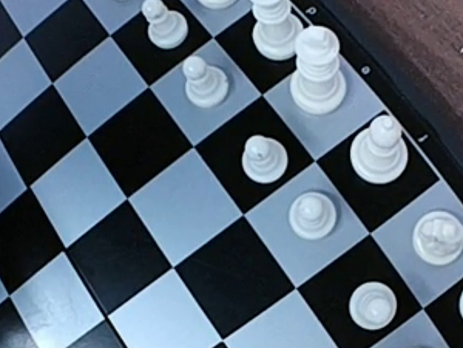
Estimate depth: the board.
19.2 cm
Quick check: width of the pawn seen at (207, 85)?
1.5 cm
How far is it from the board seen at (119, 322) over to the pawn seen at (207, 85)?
9.2 cm
